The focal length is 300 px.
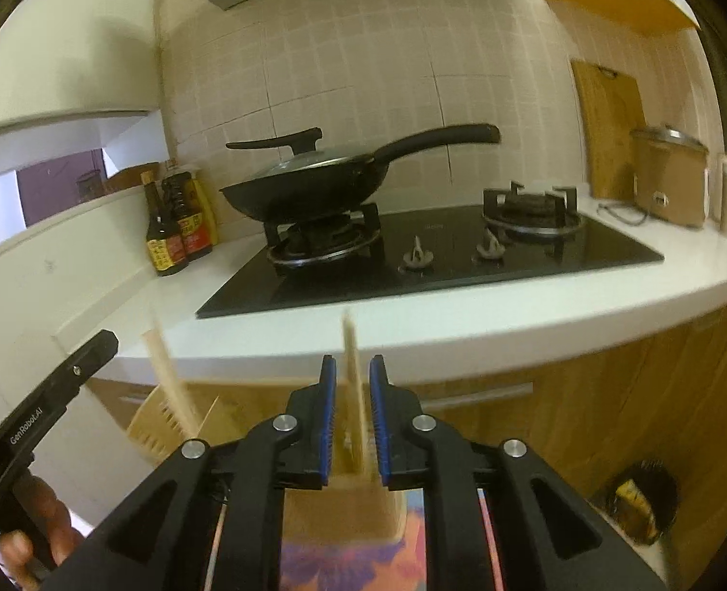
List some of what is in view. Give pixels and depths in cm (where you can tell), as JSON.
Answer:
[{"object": "counter", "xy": [452, 319], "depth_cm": 27.8}, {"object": "holder", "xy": [346, 507], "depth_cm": 14.0}, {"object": "blurred chopstick", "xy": [354, 368]}]

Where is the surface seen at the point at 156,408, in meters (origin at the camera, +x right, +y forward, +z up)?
(-0.162, 0.179, -0.089)

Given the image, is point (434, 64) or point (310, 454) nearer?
point (310, 454)

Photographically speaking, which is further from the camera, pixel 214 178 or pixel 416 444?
pixel 214 178

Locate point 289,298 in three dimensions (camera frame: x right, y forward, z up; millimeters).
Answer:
(-95, 374, -4)

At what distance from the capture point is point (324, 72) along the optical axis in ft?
2.05

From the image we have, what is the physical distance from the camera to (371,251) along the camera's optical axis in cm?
47.5

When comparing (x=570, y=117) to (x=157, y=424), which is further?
(x=570, y=117)

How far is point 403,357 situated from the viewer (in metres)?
0.27

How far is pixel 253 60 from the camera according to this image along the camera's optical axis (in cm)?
60.1

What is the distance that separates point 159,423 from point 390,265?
33.7 centimetres

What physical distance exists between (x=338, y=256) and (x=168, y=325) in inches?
11.58

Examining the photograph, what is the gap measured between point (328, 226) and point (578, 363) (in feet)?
1.49

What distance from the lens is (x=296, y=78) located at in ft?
2.08

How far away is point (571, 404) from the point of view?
1.065 feet

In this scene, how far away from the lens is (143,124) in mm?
650

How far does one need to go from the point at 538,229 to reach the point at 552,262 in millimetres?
130

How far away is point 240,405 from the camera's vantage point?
201mm
